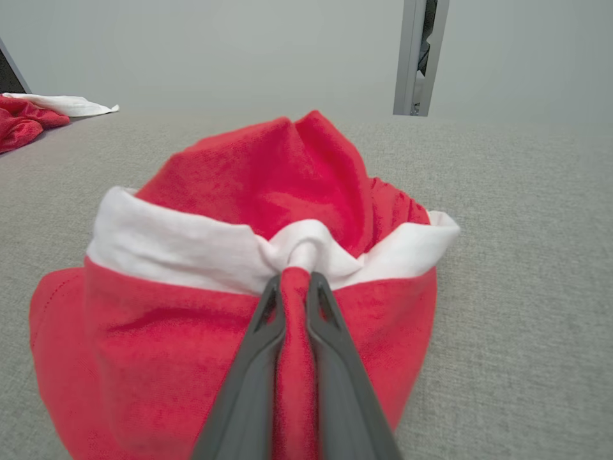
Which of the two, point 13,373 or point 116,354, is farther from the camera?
point 13,373

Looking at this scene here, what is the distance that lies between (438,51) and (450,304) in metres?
0.517

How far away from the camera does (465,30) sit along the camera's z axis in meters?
0.493

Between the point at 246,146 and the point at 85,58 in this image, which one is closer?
the point at 246,146

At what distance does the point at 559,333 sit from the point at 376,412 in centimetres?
12.9

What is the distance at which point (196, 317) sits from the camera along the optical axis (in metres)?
0.094

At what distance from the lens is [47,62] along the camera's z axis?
0.708 meters

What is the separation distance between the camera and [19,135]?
1.158 feet

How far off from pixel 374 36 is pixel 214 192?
1.756 feet

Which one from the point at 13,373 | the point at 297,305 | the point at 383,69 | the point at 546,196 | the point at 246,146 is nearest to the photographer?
the point at 297,305

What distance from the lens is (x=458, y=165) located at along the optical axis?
245 mm

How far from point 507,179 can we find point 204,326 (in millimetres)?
228

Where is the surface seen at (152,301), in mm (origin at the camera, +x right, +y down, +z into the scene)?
(-45, 21, 90)

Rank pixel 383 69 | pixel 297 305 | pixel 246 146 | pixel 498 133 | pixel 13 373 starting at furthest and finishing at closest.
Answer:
pixel 383 69, pixel 498 133, pixel 13 373, pixel 246 146, pixel 297 305

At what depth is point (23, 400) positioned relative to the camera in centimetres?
13.5

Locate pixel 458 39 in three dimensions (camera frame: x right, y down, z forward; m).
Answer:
(0.242, -0.303, 0.503)

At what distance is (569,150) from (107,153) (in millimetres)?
430

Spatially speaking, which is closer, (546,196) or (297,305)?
(297,305)

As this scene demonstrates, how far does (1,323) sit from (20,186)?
0.189m

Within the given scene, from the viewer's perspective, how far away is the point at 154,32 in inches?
23.78

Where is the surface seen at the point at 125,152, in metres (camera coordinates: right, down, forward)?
(-0.191, -0.082, 0.321)

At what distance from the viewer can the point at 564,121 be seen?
532 mm

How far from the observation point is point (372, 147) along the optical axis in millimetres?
273
